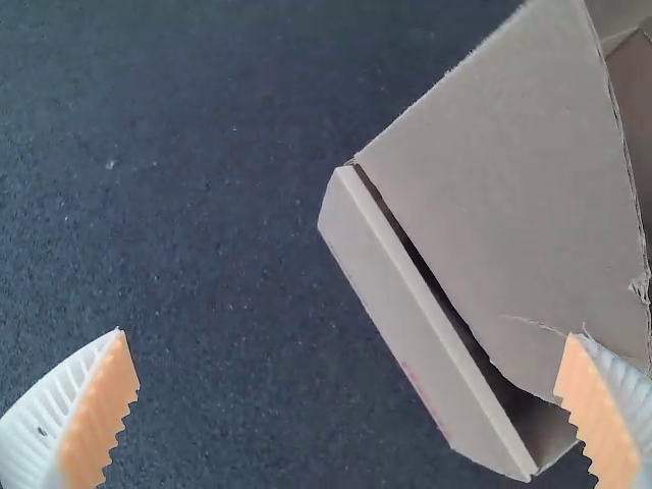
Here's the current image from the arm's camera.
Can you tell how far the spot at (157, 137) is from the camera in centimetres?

26.2 centimetres

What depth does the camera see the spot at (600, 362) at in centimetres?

11.1 centimetres

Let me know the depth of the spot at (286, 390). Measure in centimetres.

25.0 centimetres

